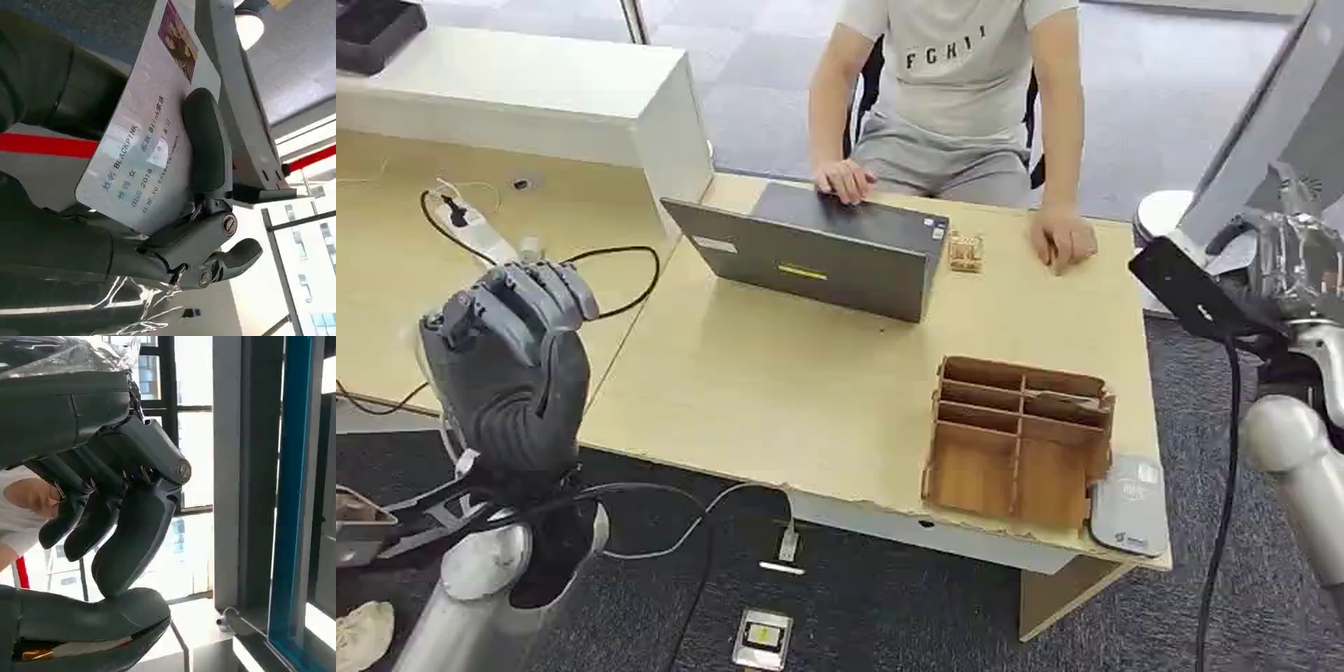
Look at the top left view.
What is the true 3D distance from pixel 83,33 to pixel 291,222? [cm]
311.3 cm
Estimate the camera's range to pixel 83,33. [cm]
153.9 cm
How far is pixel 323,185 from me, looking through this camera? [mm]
3355 mm
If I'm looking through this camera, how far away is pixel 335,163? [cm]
327.5 cm
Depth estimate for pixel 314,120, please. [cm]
308.1 cm
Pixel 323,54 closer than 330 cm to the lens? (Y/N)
Y
